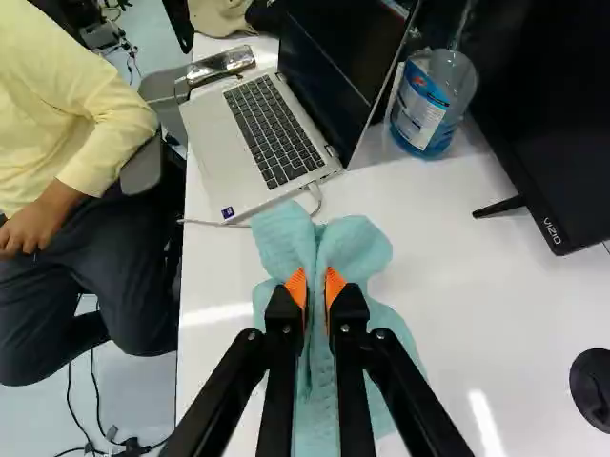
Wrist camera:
the bottle width:
3.8 in
estimated 3D distance, the bottle to the white table:
11.0 in
sensor-to-bottle distance:
11.9 in
more remote of the open laptop and the white table:
the open laptop
